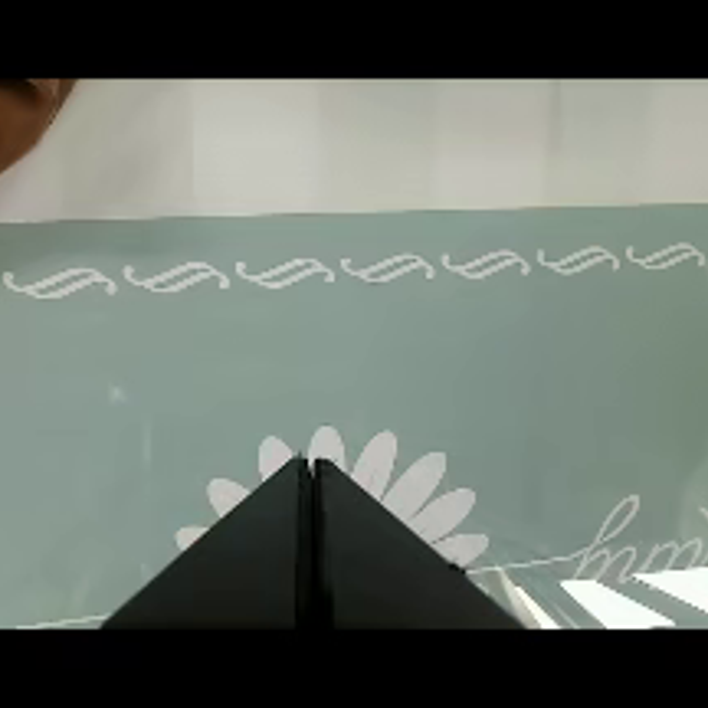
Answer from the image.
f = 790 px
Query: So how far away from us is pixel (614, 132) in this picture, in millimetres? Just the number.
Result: 269
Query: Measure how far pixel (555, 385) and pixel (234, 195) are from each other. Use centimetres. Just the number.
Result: 13.1
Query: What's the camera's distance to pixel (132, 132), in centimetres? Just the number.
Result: 23.1
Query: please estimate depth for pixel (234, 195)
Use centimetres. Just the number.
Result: 24.2
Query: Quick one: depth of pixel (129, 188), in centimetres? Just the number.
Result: 23.4
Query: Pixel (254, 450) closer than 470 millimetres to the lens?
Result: yes
